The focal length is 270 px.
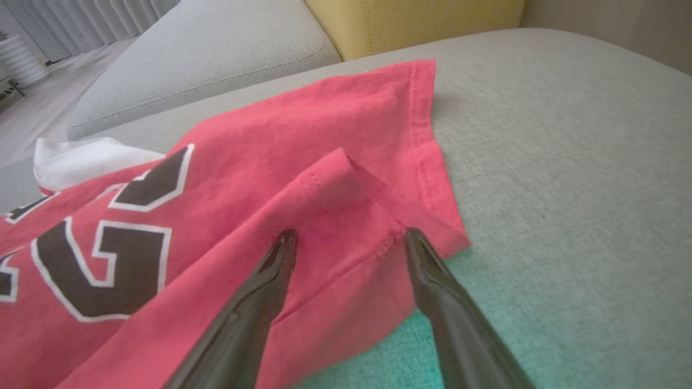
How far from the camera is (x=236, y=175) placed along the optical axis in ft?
0.404

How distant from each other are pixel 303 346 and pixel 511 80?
10.47 inches

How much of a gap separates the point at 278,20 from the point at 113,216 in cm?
67.5

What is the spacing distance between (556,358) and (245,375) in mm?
117

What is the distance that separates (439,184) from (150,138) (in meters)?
0.276

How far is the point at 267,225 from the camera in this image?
0.345 feet

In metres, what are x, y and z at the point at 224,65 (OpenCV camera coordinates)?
(-0.223, -0.274, 0.479)

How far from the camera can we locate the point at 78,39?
2.684m

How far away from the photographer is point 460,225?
0.461 ft

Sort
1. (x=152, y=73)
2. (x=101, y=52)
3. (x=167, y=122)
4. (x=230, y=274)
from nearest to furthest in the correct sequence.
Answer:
(x=230, y=274), (x=167, y=122), (x=152, y=73), (x=101, y=52)

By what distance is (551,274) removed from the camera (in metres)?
0.122

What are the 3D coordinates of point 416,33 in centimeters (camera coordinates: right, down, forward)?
(11.4, -29.9, 42.9)

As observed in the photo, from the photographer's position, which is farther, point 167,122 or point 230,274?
point 167,122

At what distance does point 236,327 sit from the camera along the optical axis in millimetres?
69

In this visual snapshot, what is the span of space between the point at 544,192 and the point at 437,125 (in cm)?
8.6

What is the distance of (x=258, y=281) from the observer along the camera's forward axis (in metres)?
0.083

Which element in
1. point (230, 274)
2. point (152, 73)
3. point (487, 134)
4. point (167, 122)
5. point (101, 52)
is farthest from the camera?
point (101, 52)

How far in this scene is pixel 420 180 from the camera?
16.0 cm

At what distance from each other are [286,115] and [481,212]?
0.120 meters

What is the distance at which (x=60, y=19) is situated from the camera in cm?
252.5

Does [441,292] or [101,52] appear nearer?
[441,292]

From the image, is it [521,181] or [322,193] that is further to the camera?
[521,181]

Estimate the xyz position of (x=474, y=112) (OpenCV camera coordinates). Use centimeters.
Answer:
(9.8, -8.0, 20.4)
